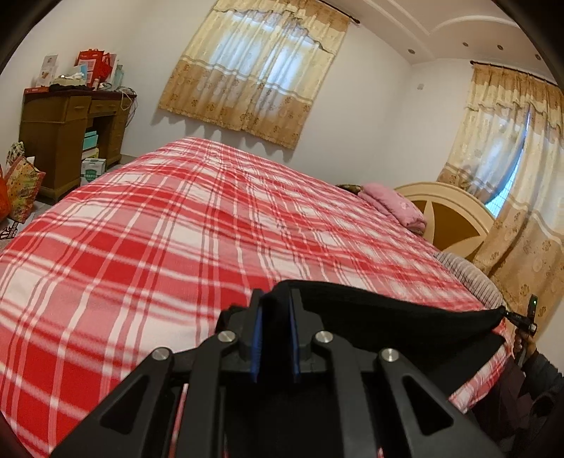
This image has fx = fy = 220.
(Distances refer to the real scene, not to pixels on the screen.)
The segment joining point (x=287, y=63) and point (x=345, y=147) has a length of 1.19 metres.
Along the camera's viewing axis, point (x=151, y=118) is 1.70 metres out.
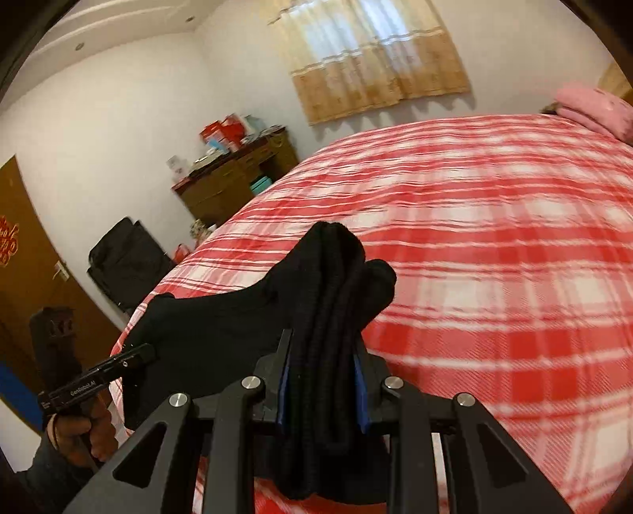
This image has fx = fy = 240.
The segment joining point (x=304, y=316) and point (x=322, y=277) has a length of 0.02 metres.
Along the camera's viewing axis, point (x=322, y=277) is 0.11 metres out.
